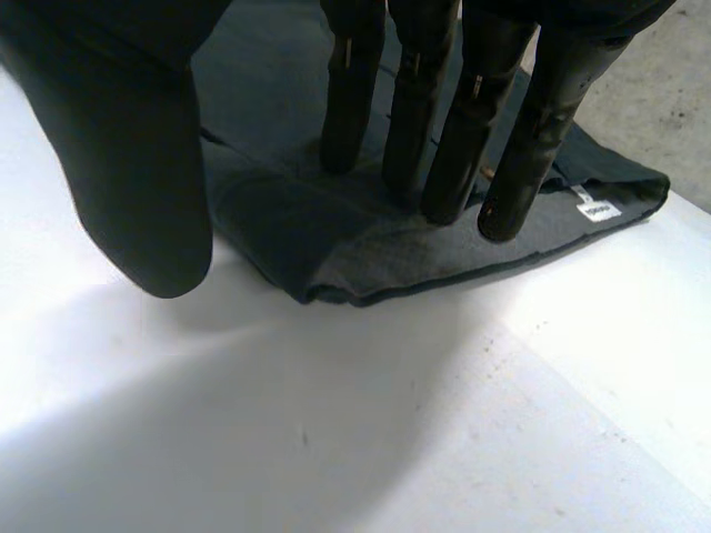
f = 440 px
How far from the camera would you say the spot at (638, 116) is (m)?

Approximately 0.573 m.

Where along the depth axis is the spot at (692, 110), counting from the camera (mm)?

Approximately 536 mm.

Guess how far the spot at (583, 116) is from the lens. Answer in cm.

Approximately 61.3 cm.

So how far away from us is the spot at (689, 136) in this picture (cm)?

Approximately 54.4 cm.

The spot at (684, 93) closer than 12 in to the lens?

No.

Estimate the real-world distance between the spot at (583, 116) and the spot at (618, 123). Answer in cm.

Approximately 4.6 cm.

